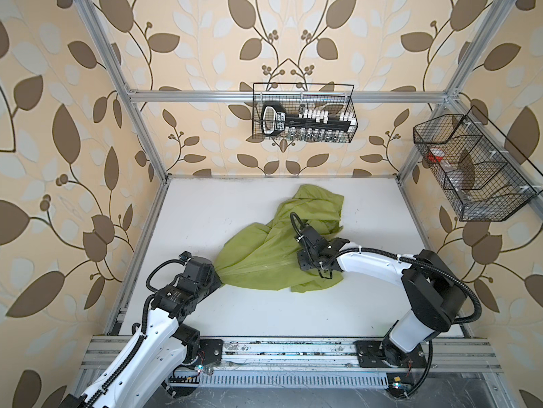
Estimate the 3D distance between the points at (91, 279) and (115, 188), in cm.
31.1
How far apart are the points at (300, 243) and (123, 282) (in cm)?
70.5
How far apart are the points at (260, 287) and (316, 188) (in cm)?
50.4
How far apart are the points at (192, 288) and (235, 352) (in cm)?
30.8
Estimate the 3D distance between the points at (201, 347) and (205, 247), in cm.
34.2
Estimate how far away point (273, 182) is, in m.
1.215
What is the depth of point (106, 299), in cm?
84.8
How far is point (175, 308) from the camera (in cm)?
54.6
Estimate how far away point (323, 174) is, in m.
1.270
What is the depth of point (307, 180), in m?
1.221
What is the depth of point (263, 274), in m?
0.876
